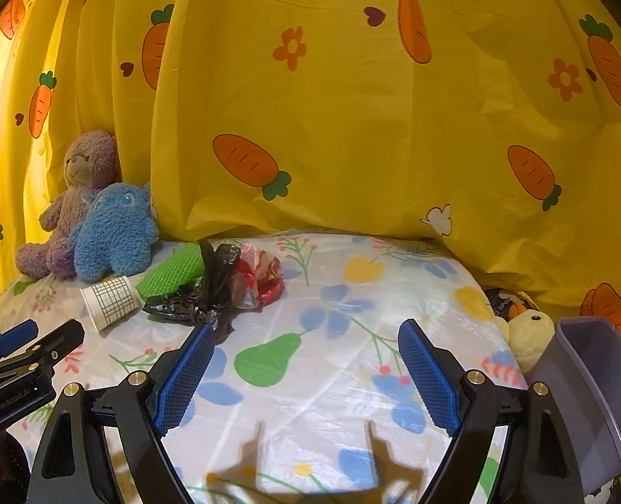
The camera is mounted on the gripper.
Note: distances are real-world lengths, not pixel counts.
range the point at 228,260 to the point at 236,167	24.7 centimetres.
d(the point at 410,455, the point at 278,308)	24.4 centimetres.
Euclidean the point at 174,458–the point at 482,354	35.2 centimetres.
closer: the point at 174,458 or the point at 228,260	The point at 174,458.
